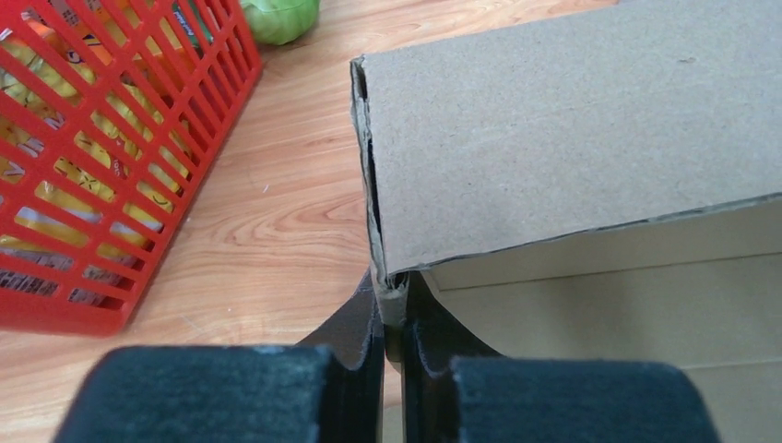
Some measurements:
If the image were flipped top to bottom before planning, on which side, right or left, would the box seen at [572, 138] appear?
1: left
2: right
Answer:
2
To tow the box seen at [572, 138] toward the nearer side edge of the picture, do you pull it right?
1: no
2: yes
Answer:
2
If air were blown at the basket seen at [111, 138] from the outside inward toward the photo's middle, which way would the basket seen at [111, 138] be pushed, left or right?
1: right
2: left
Answer:
1
